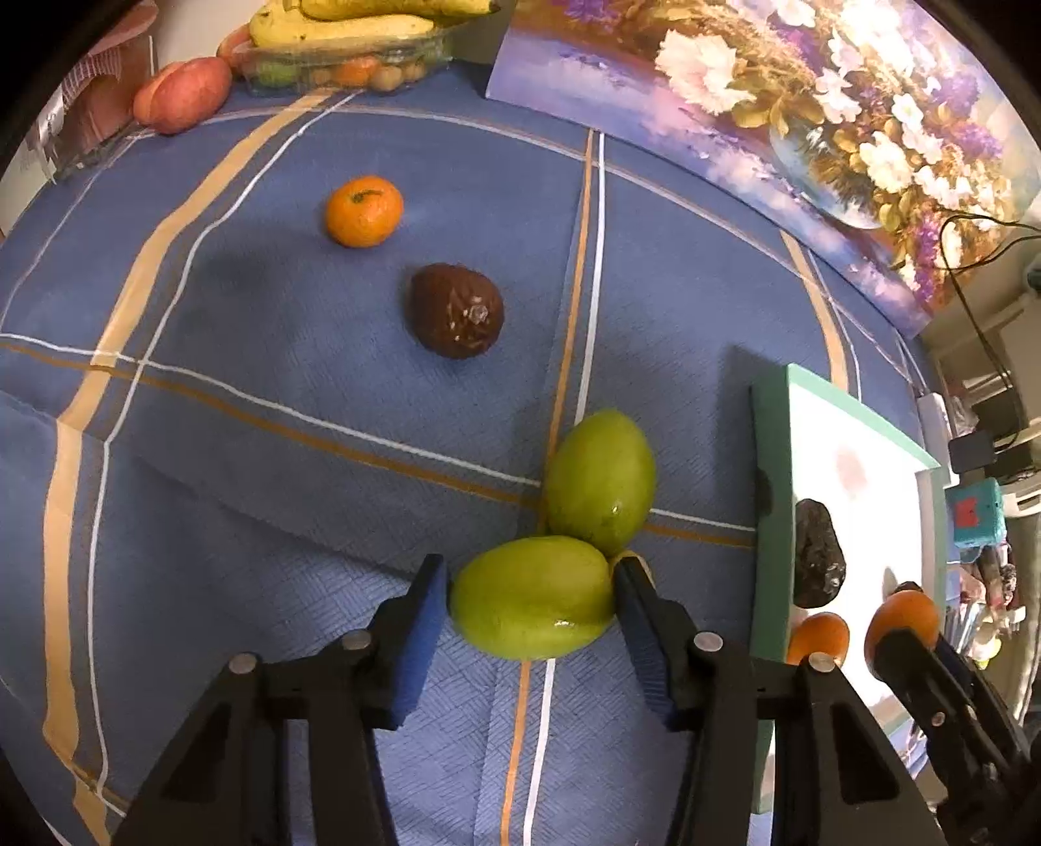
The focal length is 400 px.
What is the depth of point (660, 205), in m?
0.217
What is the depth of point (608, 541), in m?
0.123
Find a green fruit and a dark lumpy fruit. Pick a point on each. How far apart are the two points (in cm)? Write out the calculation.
Green fruit: at (533, 597), depth ≈ 10.3 cm
Dark lumpy fruit: at (457, 312), depth ≈ 13.1 cm
Offset across the image ≈ 9.2 cm
Depth offset = 13.1 - 10.3 = 2.8 cm
Total distance = sqrt(offset across the image^2 + depth offset^2) = sqrt(9.2^2 + 2.8^2) = 9.6 cm
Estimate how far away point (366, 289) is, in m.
0.148
